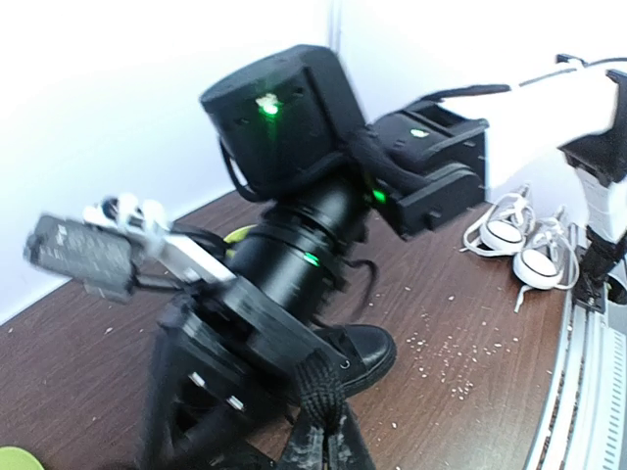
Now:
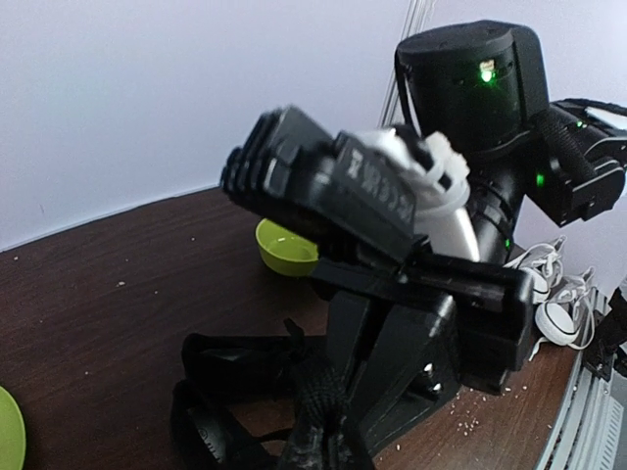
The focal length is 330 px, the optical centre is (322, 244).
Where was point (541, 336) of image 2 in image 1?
[523, 285]
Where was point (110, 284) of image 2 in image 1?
[99, 333]
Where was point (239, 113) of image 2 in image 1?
[184, 142]
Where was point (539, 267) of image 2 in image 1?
[508, 218]
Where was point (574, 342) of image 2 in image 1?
[560, 282]
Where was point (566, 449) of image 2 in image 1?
[572, 391]
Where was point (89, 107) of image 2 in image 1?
[43, 173]
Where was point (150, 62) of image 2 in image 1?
[88, 117]
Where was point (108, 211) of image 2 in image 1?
hidden
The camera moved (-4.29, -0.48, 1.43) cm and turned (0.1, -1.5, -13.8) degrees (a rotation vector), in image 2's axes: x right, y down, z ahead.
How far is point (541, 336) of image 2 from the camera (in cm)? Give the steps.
Same point in image 1: (523, 285)
Lens distortion: too large to triangulate
Depth by eye ≈ 45.9 cm
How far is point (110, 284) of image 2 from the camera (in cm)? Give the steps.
Same point in image 1: (99, 333)
Lens distortion: too large to triangulate
Depth by eye ≈ 38.6 cm
